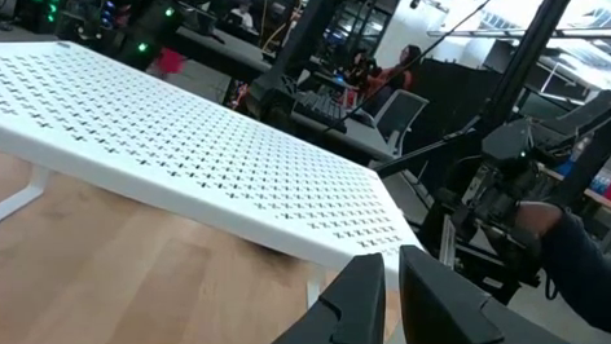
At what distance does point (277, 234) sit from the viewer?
0.225 m

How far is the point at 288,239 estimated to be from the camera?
226mm

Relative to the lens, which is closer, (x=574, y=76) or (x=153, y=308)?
(x=153, y=308)

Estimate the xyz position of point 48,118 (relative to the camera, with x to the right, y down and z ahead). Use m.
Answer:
(-0.130, -0.027, 0.226)

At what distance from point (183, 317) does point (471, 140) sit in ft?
2.193

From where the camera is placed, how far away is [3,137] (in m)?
0.198

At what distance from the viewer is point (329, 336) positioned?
0.061m

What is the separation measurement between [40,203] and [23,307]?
0.139m

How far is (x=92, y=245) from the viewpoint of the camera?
0.380 meters

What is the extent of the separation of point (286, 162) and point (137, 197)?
0.144 metres

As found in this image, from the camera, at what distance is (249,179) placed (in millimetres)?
271

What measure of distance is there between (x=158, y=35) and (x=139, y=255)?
319 millimetres

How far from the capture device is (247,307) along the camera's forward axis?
384 millimetres

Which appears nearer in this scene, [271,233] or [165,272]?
[271,233]

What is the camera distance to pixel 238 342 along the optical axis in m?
0.341

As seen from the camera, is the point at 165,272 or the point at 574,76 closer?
the point at 165,272

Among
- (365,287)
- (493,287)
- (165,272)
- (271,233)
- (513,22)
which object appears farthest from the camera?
(513,22)

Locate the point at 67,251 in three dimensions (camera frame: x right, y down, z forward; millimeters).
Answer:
(-194, 66, 361)

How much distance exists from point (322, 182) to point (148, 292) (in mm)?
170

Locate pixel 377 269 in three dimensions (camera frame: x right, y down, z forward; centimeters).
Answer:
(1.5, 2.1, 8.8)

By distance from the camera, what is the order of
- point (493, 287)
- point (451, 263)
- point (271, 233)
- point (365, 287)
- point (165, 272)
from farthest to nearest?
point (493, 287) → point (451, 263) → point (165, 272) → point (271, 233) → point (365, 287)

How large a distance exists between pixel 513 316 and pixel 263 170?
0.242 meters

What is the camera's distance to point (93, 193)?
457mm
